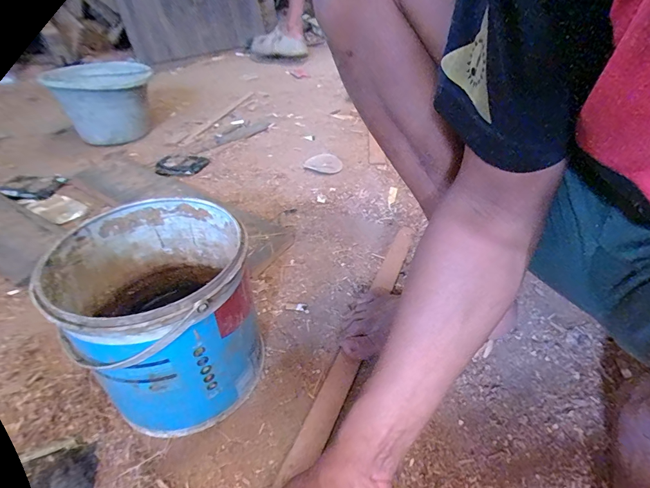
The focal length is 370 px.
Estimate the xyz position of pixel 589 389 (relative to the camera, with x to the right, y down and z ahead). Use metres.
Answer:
(0.321, 0.176, 0.450)

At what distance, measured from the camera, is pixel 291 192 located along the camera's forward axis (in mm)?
810

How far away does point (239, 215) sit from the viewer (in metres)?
0.727

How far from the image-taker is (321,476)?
0.926 feet

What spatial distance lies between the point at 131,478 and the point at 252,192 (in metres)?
0.569

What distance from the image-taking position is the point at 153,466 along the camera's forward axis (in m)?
0.382

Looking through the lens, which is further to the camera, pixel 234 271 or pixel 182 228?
pixel 182 228

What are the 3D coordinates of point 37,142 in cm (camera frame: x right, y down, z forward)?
(-80.7, -28.4, 104.1)

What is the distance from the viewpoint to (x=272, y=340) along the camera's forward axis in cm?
50.7

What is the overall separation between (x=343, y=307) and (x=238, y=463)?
0.802ft

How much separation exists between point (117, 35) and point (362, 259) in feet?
5.540

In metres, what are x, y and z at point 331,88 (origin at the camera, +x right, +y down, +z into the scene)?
(0.026, -0.599, 1.431)

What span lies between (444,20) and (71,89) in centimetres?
94.4

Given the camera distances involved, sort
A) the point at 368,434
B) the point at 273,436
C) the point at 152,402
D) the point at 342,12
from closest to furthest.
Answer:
the point at 368,434 → the point at 342,12 → the point at 152,402 → the point at 273,436

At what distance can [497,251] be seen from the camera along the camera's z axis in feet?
1.018

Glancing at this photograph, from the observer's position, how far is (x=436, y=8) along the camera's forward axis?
304 mm

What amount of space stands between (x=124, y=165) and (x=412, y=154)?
30.06 inches

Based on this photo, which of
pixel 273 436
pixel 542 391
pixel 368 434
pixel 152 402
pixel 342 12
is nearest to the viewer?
pixel 368 434

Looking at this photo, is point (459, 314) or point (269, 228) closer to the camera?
point (459, 314)

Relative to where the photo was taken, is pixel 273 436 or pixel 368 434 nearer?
pixel 368 434

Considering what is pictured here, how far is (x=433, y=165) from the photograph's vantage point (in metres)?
0.379

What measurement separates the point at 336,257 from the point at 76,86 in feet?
2.550

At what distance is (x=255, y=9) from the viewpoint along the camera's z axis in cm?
222.2
